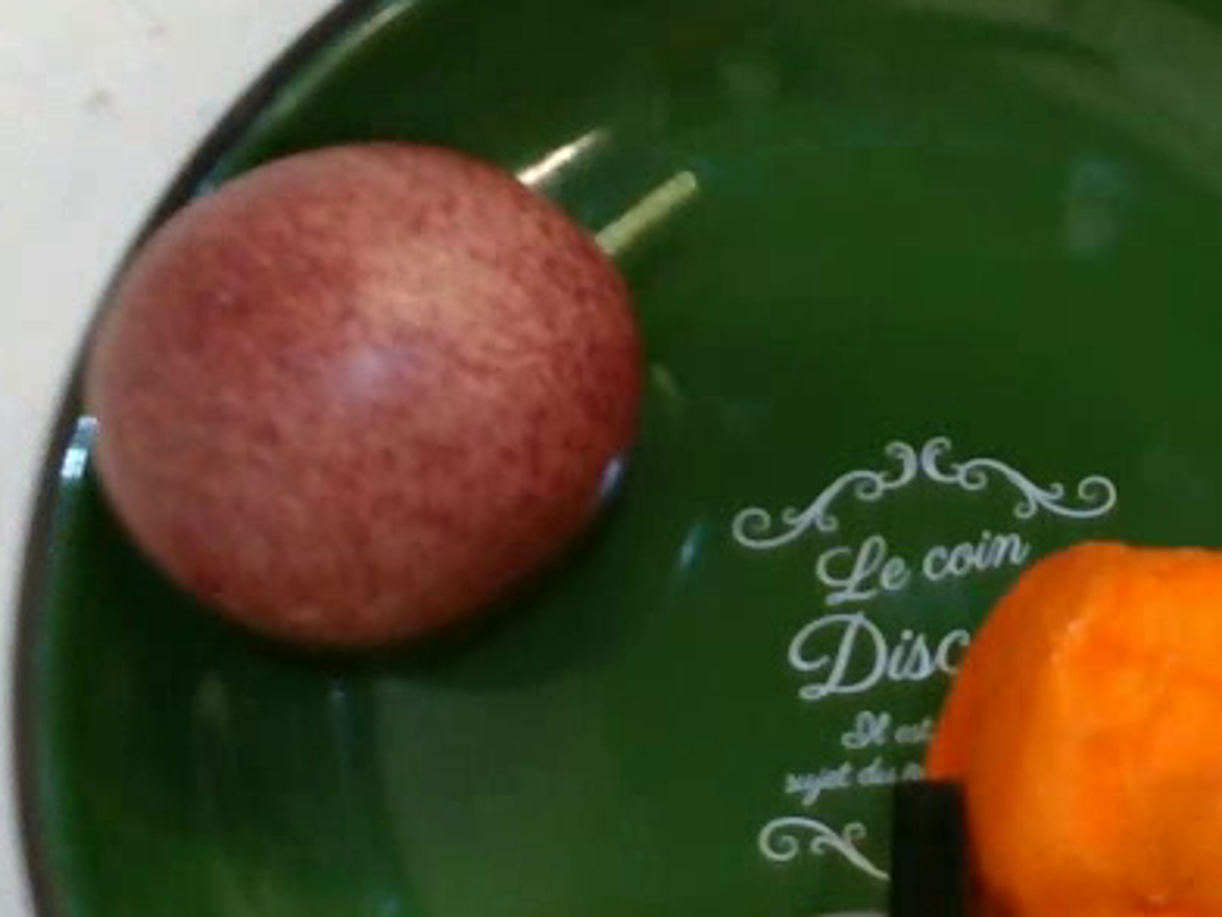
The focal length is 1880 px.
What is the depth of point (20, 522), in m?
0.278
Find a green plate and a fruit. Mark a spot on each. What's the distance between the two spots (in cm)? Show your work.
Green plate: at (1101, 194), depth ≈ 27.2 cm
Fruit: at (366, 360), depth ≈ 21.7 cm
Difference across the image ≈ 9.6 cm
Depth difference = 27.2 − 21.7 = 5.5 cm
Distance = √(difference across the image² + depth difference²) = √(9.6² + 5.5²) = 11.1 cm
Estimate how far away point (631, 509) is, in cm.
27.1
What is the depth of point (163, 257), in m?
0.226
